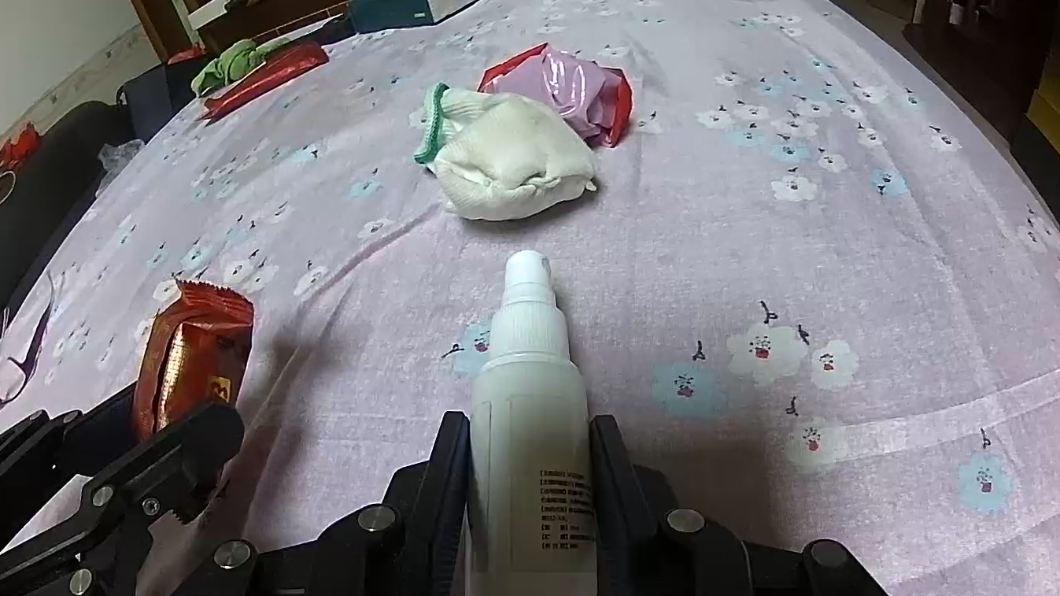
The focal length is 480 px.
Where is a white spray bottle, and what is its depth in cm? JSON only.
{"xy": [534, 365], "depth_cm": 11.4}
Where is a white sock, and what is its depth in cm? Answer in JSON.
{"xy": [511, 161], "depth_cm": 16.6}
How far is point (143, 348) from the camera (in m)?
0.214
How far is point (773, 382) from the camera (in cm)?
13.2
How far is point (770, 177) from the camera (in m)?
0.193
